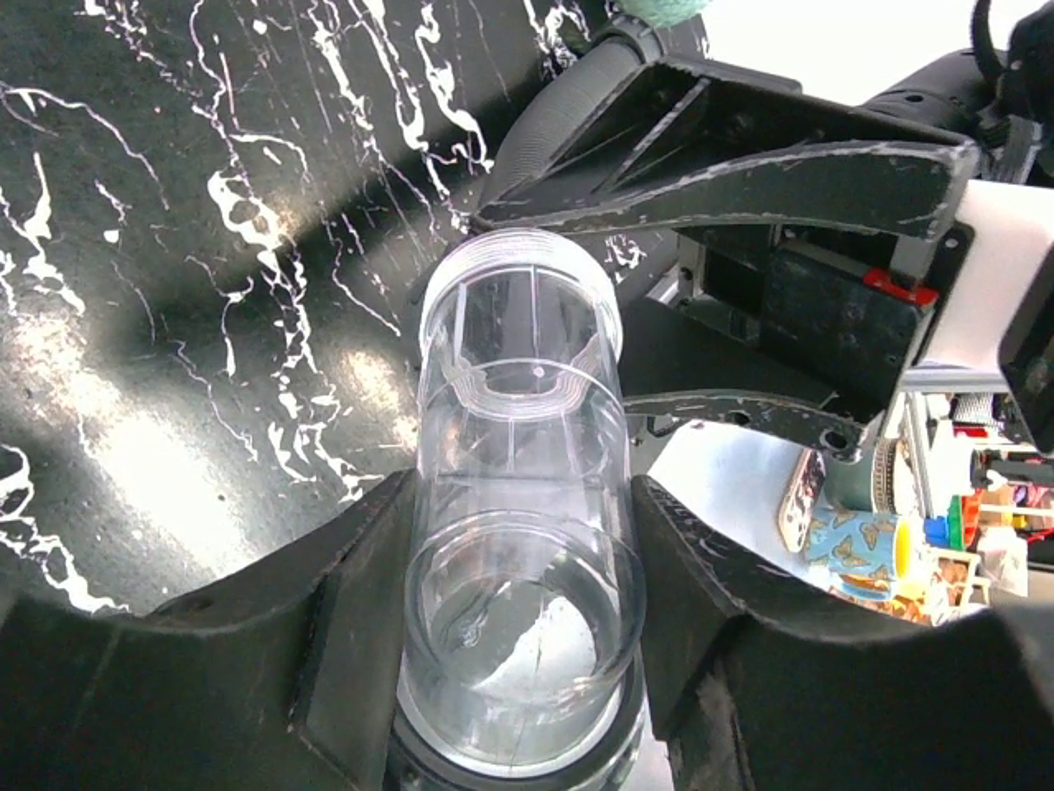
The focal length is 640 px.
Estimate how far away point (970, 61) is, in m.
0.227
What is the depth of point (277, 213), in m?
0.335
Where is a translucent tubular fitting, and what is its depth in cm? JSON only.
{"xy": [524, 577], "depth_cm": 10.9}
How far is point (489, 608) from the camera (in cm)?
10.9
